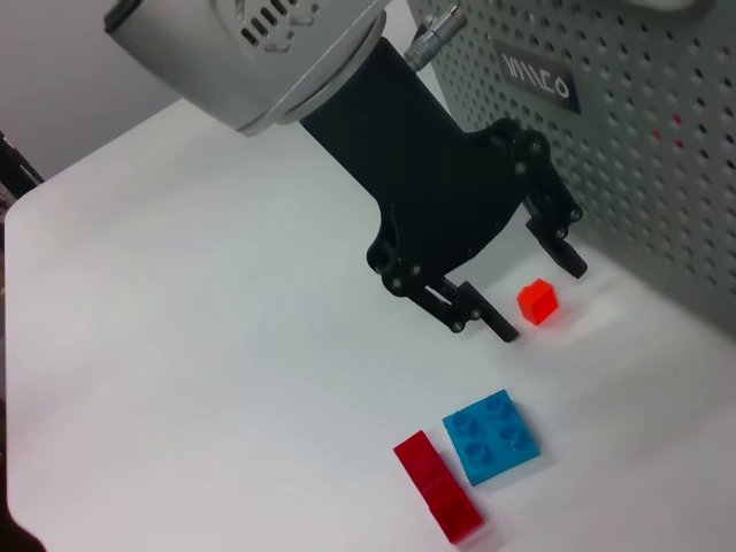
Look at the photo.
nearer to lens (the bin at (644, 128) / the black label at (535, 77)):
the bin
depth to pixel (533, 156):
26.1 centimeters
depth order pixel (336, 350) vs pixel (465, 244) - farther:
pixel (336, 350)
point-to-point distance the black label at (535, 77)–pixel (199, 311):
26.0 centimeters
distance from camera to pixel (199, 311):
44.9 centimeters
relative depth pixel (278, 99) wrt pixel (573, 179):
-11.8 centimeters
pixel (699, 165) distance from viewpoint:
23.7 centimeters
